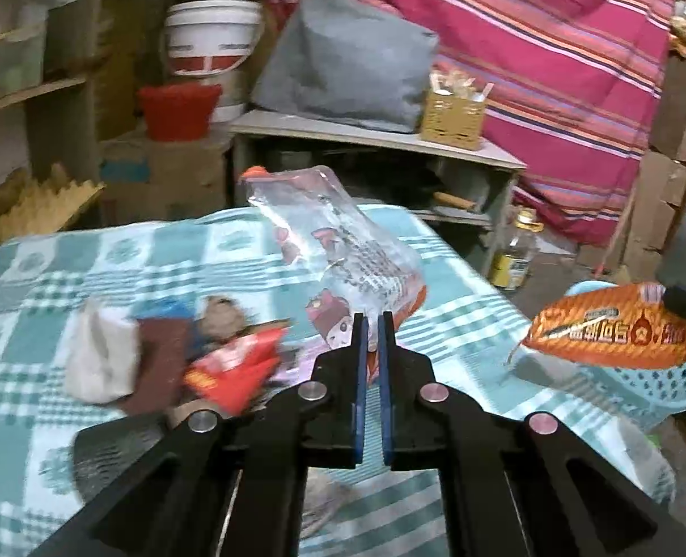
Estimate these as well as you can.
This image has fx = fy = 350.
[request] is the spot at (199, 168) further away than 0.5 m from cam
[reply] yes
[request] how far apart the spot at (397, 483) and the spot at (258, 260)
[reply] around 0.309 m
[request] The spot at (199, 168) from the spot at (342, 22), distance?
[reply] around 0.514 m
[request] Out of the spot at (190, 307) and the spot at (258, 260), which one is the farther away?
[reply] the spot at (258, 260)
[request] What's the camera depth reading for the spot at (114, 118)?
[reply] around 0.723 m
